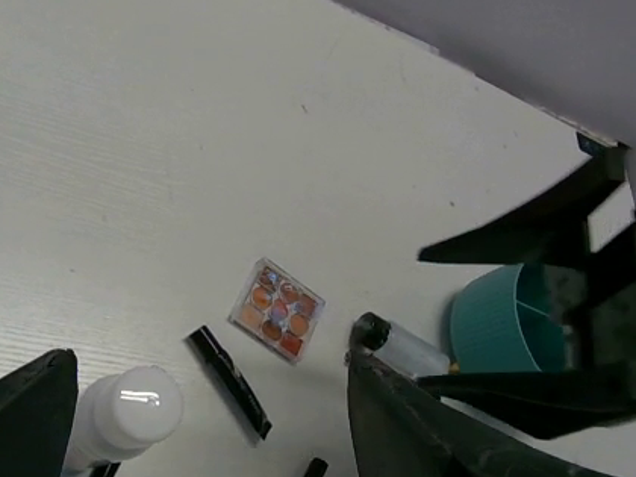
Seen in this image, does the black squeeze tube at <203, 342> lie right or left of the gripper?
left

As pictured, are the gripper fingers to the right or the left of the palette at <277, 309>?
left

